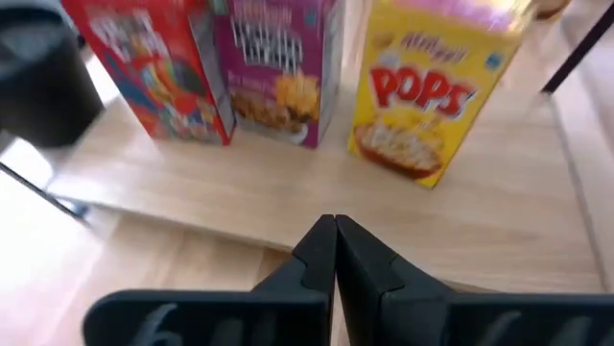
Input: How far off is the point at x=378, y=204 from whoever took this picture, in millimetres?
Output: 224 mm.
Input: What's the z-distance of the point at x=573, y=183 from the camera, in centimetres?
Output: 23.3 cm.
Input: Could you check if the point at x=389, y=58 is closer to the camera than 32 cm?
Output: Yes.
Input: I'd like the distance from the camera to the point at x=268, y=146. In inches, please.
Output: 10.3 in.
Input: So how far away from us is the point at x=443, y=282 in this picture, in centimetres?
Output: 19.6 cm.
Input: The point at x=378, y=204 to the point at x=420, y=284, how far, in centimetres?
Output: 16.6 cm.
